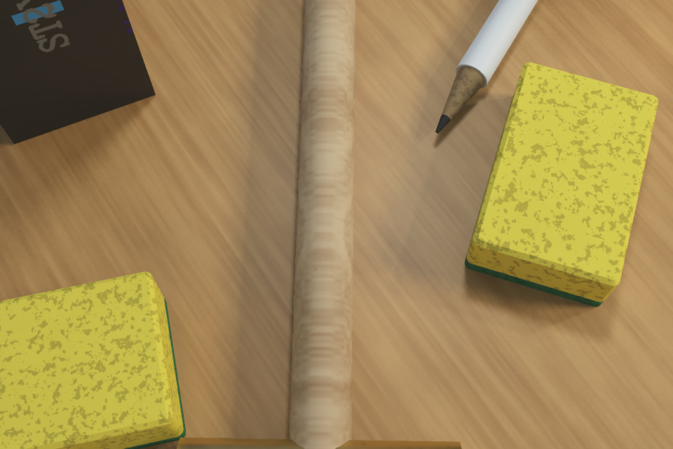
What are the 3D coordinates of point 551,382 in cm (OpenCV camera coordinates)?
(9.1, 6.7, 37.7)

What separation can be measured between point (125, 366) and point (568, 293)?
19.0cm

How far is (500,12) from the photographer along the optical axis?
0.43 metres

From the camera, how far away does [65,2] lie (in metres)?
0.35

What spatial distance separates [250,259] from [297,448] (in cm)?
9.4

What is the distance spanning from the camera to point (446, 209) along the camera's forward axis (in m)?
0.41

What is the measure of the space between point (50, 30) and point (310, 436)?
0.20 m

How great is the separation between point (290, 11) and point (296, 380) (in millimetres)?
197

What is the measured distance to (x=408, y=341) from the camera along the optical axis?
385 millimetres

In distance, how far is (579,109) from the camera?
1.298 ft

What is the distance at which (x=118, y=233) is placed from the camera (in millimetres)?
405

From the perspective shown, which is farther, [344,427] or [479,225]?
[479,225]

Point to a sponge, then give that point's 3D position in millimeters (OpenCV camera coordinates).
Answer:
[563,185], at (97, -17, 380)

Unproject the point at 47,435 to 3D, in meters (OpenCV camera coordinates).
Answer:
(-0.109, 0.079, 0.334)

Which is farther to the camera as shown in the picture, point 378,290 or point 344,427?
point 378,290

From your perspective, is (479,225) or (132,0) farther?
(132,0)

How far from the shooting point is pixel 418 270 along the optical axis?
15.66 inches

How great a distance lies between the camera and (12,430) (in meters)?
0.33
